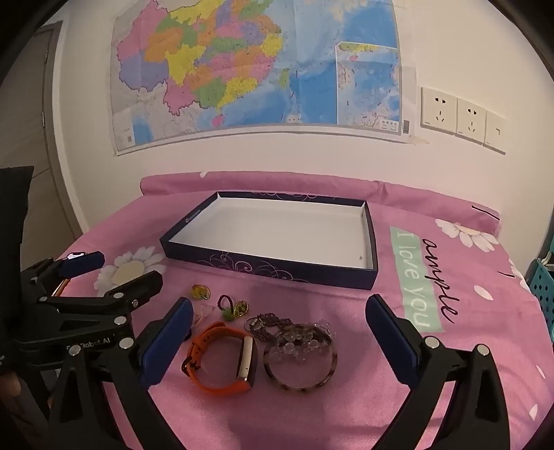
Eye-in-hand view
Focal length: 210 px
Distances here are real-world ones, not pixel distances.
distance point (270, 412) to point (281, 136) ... 47.1 centimetres
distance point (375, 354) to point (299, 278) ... 12.2 centimetres
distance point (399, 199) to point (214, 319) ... 40.8 centimetres
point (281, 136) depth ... 42.7 centimetres
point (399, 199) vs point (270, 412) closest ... point (270, 412)
